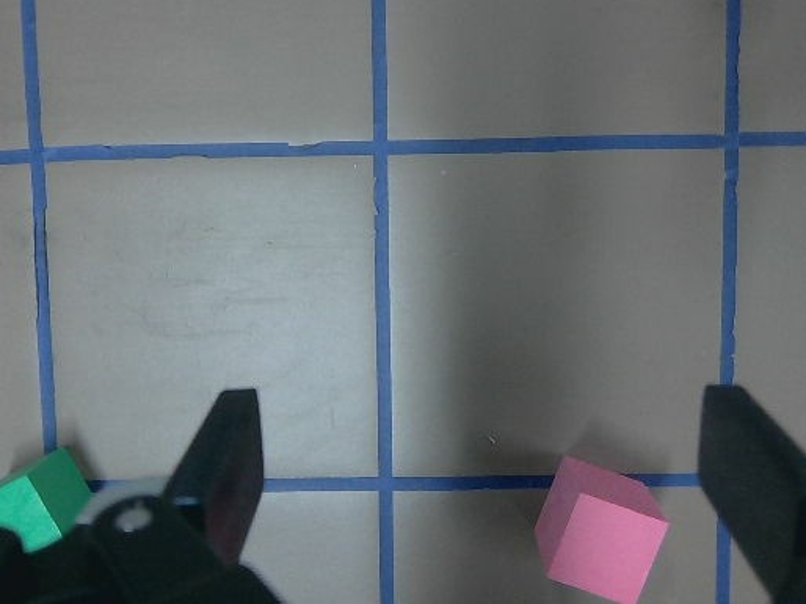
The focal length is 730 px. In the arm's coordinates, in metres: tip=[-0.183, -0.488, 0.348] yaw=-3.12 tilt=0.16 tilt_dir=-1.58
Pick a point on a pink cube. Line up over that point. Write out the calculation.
Pink cube: at (599, 529)
Going straight down, the gripper lands at: (452, 256)
Offset right in the image ≈ 0.089 m
Offset up in the image ≈ -0.168 m
Image right, in the arm's axes = (cos(yaw), sin(yaw)) = (cos(-3.12), sin(-3.12)) = (-1.000, -0.022)
Image up, in the arm's axes = (-sin(yaw), cos(yaw)) = (0.022, -1.000)
Move = offset right * image right + offset up * image up = 0.089 * (-1.000, -0.022) + (-0.168) * (0.022, -1.000) = (-0.093, 0.166) m
Target = tip + move = (-0.183, -0.488) + (-0.093, 0.166) = (-0.276, -0.322) m
Length of the move = sqrt((-0.093)^2 + 0.166^2) = 0.190 m
Lined up before moving (within 0.02 m)? 0.190 >= 0.02, so no
